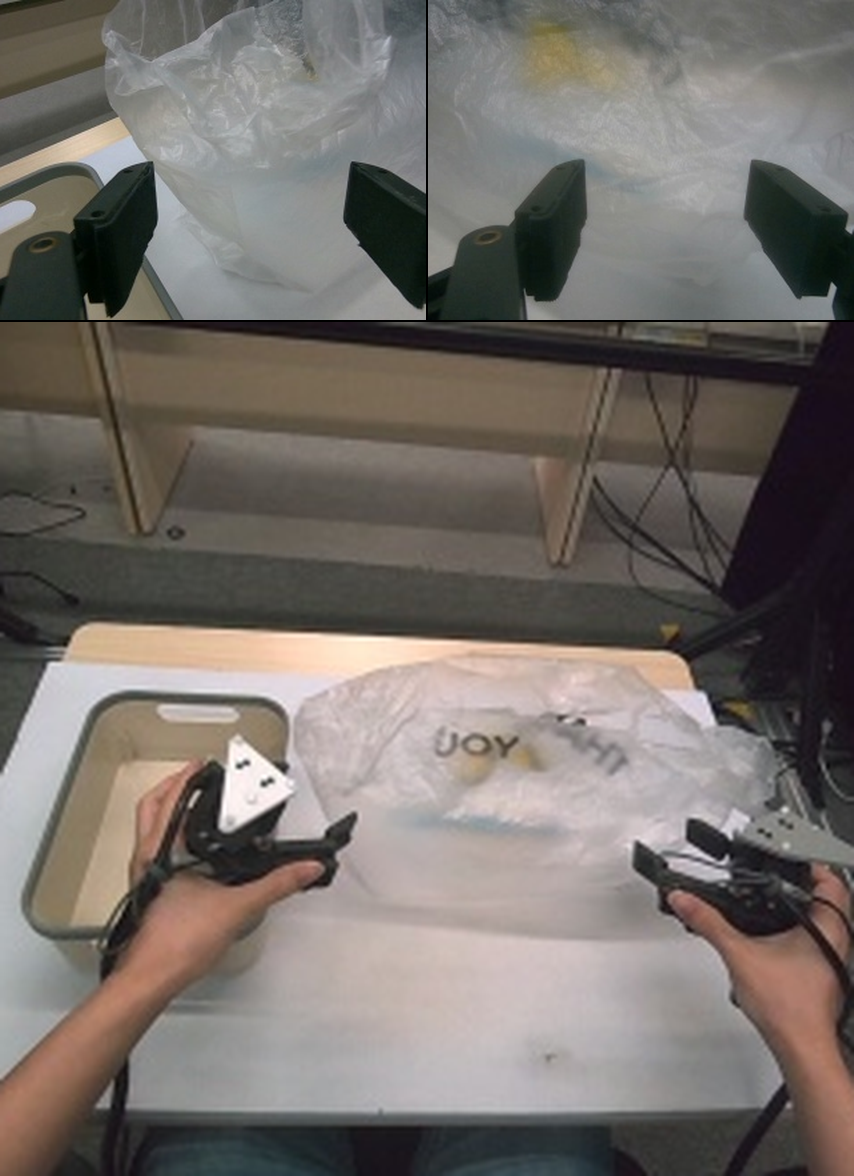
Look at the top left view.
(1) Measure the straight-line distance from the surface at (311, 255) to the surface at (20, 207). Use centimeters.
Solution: Around 31.5 centimeters, point to point.
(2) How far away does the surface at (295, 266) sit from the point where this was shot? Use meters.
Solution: 0.237 meters.
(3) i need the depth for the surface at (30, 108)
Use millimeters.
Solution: Approximately 1956 millimeters.
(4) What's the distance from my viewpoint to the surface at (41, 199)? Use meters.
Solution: I'd estimate 0.245 meters.
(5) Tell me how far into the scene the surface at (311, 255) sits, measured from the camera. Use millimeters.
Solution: Somewhere near 241 millimeters.
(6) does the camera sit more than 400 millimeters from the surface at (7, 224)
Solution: No.
